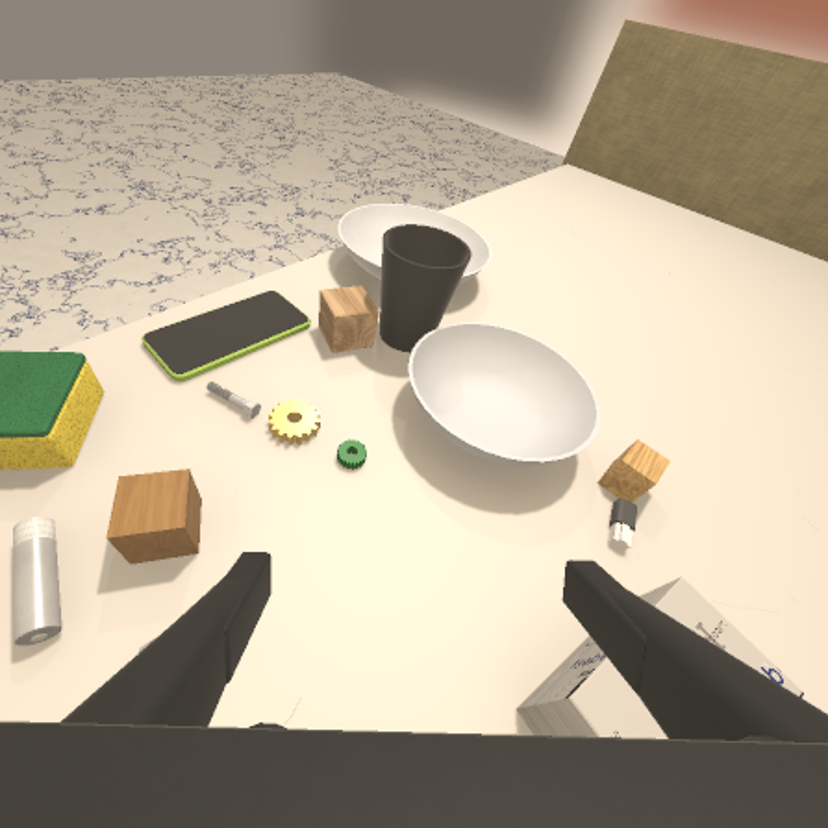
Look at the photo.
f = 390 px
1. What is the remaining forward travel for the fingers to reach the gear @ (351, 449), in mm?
about 211 mm
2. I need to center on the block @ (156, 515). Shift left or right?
left
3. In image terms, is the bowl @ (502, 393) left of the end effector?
no
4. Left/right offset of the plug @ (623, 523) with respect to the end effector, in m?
right 0.169 m
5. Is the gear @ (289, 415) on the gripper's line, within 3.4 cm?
no
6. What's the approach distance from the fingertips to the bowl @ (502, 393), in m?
about 0.284 m
